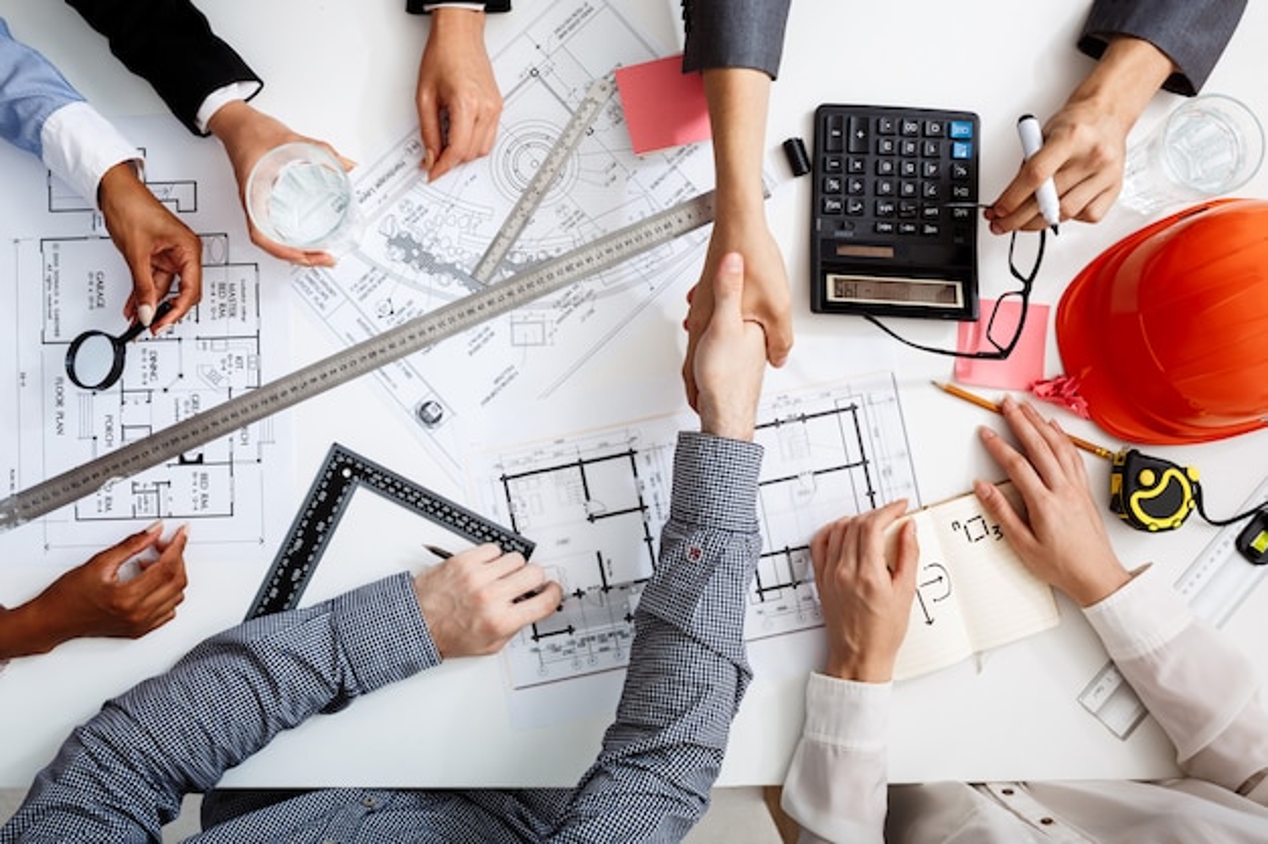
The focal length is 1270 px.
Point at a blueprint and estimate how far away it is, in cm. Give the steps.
Pixel: (632, 496)
Endpoints: (535, 561), (904, 440)
Apparent size = √((904 - 535)² + (561 - 440)²) = 388 px
True size ≈ 34.9 cm
Depth = focal length · true size / apparent size = 1270 · 34.9 / 388 = 114.2 cm
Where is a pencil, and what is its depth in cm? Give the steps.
Pixel: (995, 409)
Endpoints: (934, 381), (1113, 456)
Apparent size = √((1113 - 934)² + (456 - 381)²) = 194 px
True size ≈ 17.4 cm
Depth = focal length · true size / apparent size = 1270 · 17.4 / 194 = 113.9 cm
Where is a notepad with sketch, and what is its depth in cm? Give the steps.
Pixel: (969, 587)
Endpoints: (955, 662), (1001, 484)
Apparent size = √((1001 - 955)² + (662 - 484)²) = 184 px
True size ≈ 16.4 cm
Depth = focal length · true size / apparent size = 1270 · 16.4 / 184 = 113.2 cm
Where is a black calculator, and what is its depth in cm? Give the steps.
Pixel: (896, 211)
Endpoints: (890, 108), (900, 314)
Apparent size = √((900 - 890)² + (314 - 108)²) = 206 px
True size ≈ 18.6 cm
Depth = focal length · true size / apparent size = 1270 · 18.6 / 206 = 114.7 cm
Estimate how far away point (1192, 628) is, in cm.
111.6
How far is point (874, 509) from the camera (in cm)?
114.6
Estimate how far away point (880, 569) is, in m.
1.092
